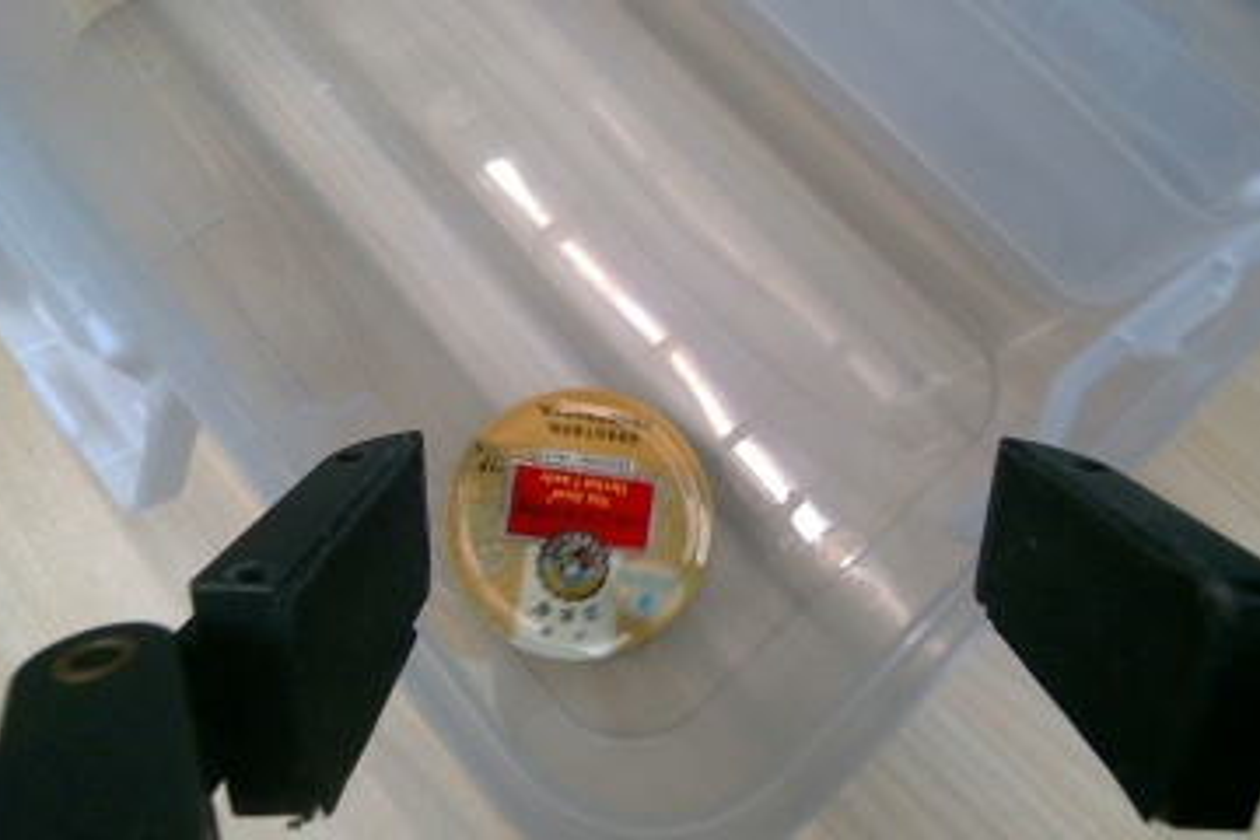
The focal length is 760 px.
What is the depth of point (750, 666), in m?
0.22
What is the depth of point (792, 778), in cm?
20.9
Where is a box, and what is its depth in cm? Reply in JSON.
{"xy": [901, 229], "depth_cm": 26.1}
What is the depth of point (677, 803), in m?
0.21
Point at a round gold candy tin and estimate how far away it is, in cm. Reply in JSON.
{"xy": [582, 498], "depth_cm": 19.9}
